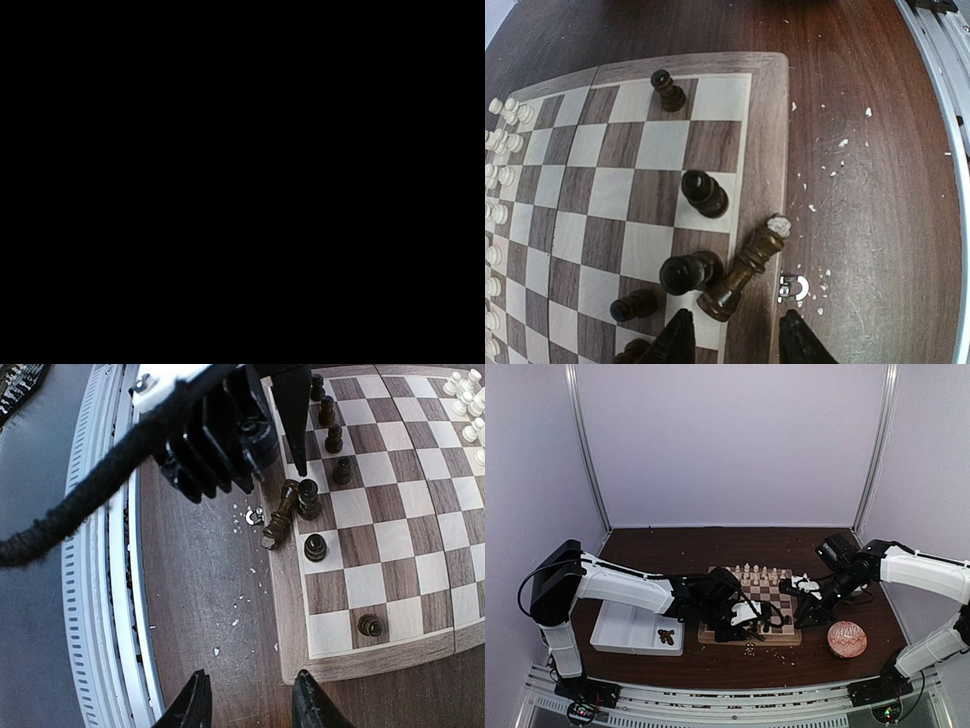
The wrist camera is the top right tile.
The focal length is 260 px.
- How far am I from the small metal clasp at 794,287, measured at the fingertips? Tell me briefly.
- I'd put it at 5.5 cm.
